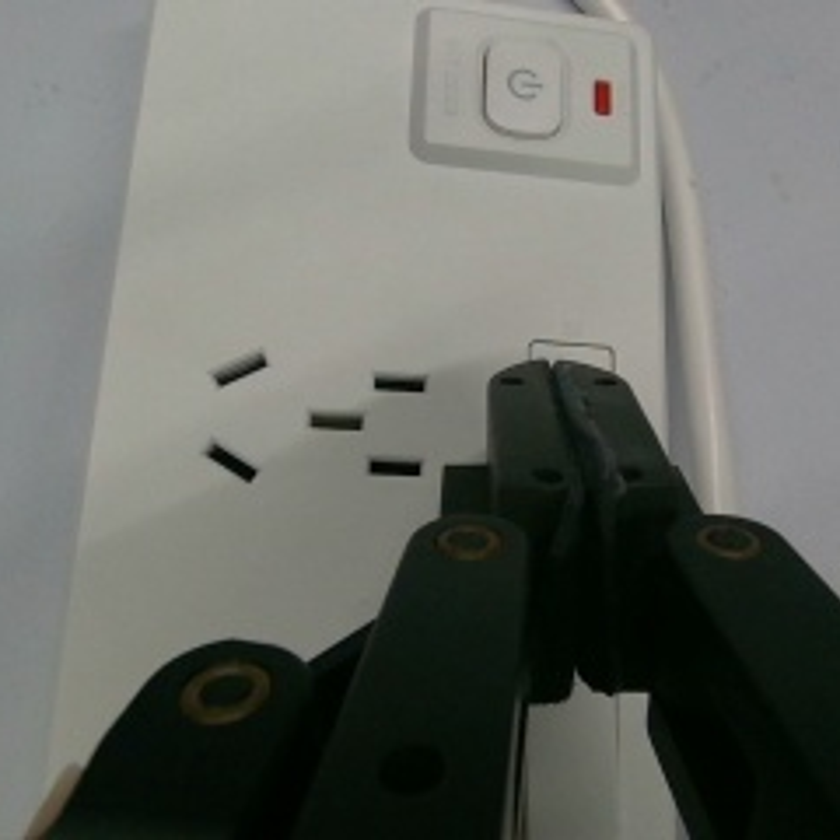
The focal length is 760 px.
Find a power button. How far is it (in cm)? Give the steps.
Location: (523, 61)
Opposite edges: (484, 89), (561, 89)
Size in the image = 561 - 484 = 77 px
Physical size: about 1.3 cm
Depth = focal length * physical size / size in the image = 760 * 1.3 / 77 = 12.8 cm
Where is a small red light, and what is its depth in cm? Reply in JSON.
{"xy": [600, 85], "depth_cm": 12.6}
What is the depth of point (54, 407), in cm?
12.8
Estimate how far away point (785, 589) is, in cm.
6.8
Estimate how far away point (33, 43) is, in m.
0.140
